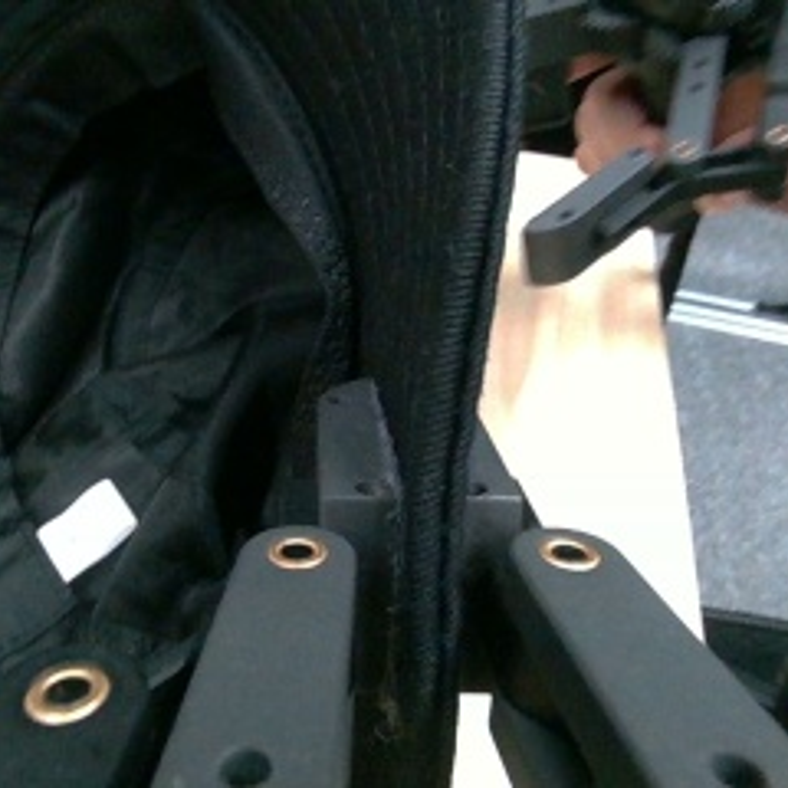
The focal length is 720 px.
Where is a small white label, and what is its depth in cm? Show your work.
Location: (96, 523)
Endpoints: (51, 557), (122, 504)
Size in the image = √((122 - 51)² + (557 - 504)²) = 89 px
Physical size ≈ 2.8 cm
Depth = focal length · physical size / size in the image = 720 · 2.8 / 89 = 22.7 cm
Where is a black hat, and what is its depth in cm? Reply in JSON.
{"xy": [67, 336], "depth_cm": 25.8}
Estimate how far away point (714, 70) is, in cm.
20.8
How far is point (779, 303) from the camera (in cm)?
130.8
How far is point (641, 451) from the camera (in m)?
0.280
